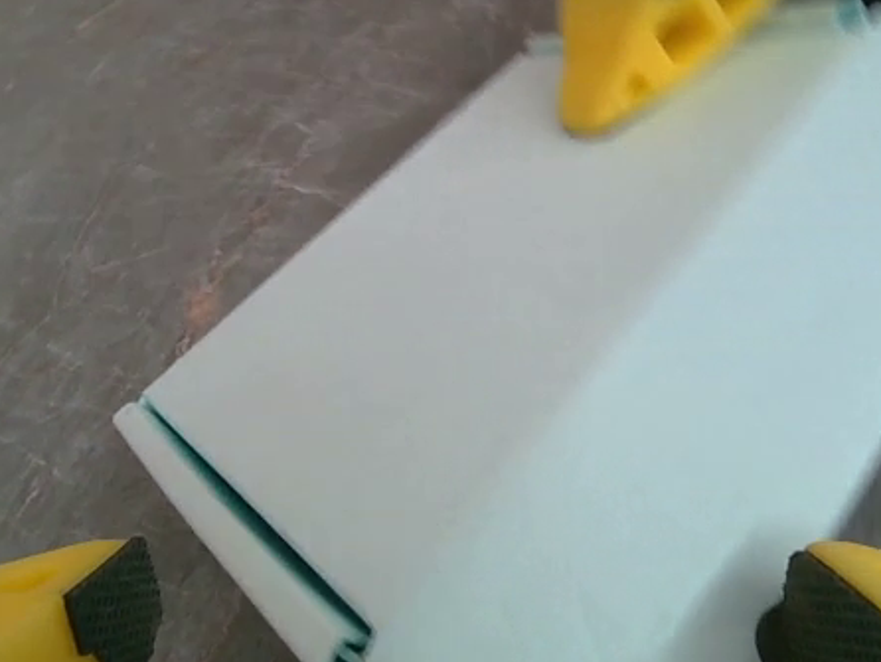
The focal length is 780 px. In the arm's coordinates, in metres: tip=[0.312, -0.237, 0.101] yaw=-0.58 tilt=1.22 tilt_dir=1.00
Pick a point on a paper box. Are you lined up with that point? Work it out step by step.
Paper box: pixel (627, 350)
Where the gripper would land, going straight down: (470, 610)
Error right in the picture ≈ 0.024 m
Error up in the picture ≈ 0.038 m
Picture right, in the arm's axes = (cos(yaw), sin(yaw)) = (cos(-0.58), sin(-0.58)) = (0.836, -0.548)
Picture up, in the arm's axes = (-sin(yaw), cos(yaw)) = (0.548, 0.836)
Move = error right × picture right + error up × picture up = 0.024 × (0.836, -0.548) + 0.038 × (0.548, 0.836) = (0.041, 0.019) m
Target = tip + move = (0.312, -0.237) + (0.041, 0.019) = (0.353, -0.218) m
Distance to move = √(0.041² + 0.019²) = 0.045 m
Lined up (within 0.02 m)? 0.045 ≥ 0.02, so no
